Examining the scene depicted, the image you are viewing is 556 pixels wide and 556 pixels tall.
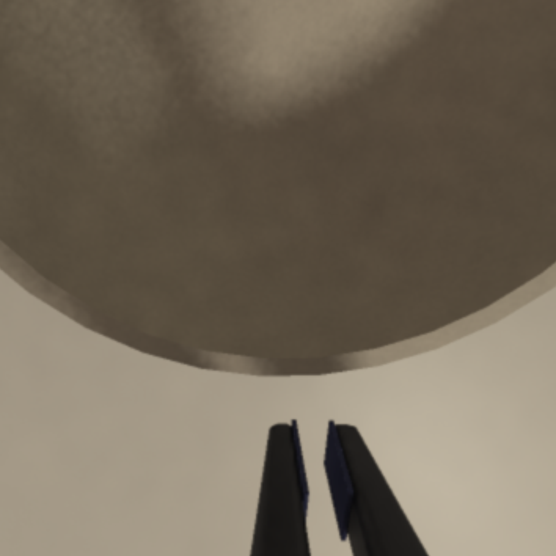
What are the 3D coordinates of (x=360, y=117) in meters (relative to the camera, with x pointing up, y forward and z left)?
(0.025, 0.080, -0.012)

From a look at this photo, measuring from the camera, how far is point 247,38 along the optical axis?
7.3cm

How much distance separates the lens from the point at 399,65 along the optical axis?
77 mm

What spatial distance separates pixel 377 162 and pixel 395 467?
76 mm

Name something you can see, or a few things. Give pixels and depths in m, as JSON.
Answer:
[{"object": "bowl", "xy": [263, 69], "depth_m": 0.075}]

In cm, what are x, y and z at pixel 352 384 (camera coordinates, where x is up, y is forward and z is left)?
(-2.2, 11.0, -1.5)

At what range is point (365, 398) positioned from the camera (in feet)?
0.370

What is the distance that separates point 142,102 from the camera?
7.5cm

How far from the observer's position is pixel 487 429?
121mm

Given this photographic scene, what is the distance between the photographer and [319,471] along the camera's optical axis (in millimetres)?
122

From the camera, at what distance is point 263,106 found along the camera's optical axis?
0.255 feet

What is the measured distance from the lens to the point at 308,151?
3.22 inches
